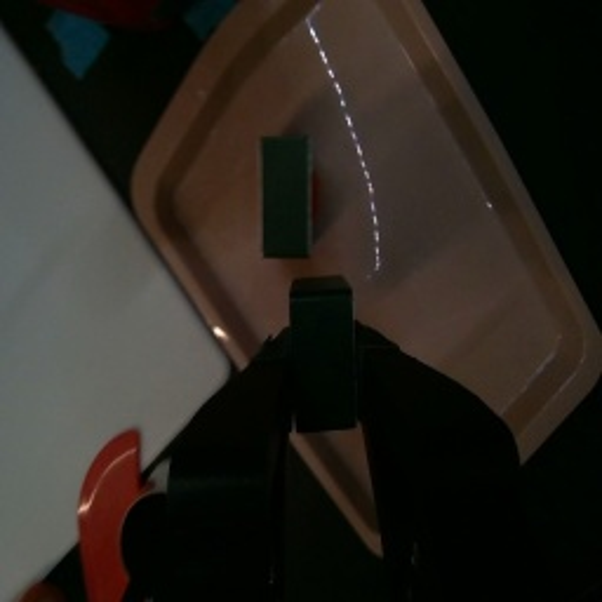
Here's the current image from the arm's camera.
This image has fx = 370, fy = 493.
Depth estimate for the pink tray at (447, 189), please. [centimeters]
approx. 18.2 centimeters
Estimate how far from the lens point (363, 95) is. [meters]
approx. 0.177 meters
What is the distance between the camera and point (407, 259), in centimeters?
approx. 18.8 centimeters
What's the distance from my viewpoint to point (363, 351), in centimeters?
approx. 11.4 centimeters
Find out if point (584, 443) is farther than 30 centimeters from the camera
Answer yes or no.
no
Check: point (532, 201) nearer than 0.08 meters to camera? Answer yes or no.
no
